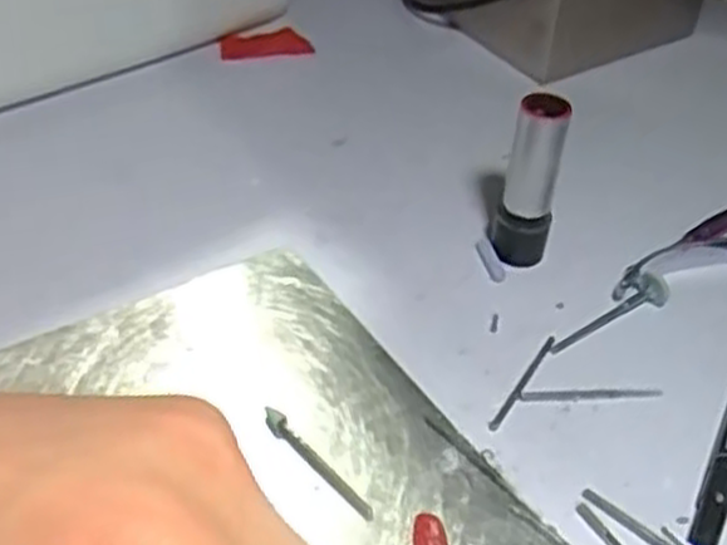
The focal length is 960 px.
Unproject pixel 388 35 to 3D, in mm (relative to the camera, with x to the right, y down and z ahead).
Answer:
(12, -109, 445)

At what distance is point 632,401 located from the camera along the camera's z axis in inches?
11.31

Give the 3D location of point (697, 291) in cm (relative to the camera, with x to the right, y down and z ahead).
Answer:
(11.4, 0.7, 32.4)

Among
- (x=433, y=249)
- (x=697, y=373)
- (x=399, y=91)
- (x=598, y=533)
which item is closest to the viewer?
(x=598, y=533)

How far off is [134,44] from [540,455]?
0.247m

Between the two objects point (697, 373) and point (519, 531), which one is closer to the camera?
point (519, 531)

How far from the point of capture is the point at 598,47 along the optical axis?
1.402 feet

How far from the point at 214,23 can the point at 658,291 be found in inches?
9.10

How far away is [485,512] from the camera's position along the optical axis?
0.253m

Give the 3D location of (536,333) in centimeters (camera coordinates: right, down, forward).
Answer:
(5.5, 1.9, 30.4)

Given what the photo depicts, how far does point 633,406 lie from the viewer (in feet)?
0.937

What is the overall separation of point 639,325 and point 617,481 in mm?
67

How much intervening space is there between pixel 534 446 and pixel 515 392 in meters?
0.020

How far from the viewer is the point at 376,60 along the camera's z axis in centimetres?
42.7

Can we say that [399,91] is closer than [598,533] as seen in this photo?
No

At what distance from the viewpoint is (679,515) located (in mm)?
254

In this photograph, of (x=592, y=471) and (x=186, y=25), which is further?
(x=186, y=25)

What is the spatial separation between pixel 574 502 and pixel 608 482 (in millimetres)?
12

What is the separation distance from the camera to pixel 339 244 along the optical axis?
0.337 meters

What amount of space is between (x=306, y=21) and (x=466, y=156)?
0.395 ft

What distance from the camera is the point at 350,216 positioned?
346 millimetres

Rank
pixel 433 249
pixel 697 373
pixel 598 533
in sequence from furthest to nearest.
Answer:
pixel 433 249 → pixel 697 373 → pixel 598 533

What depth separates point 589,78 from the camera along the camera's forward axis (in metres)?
0.431
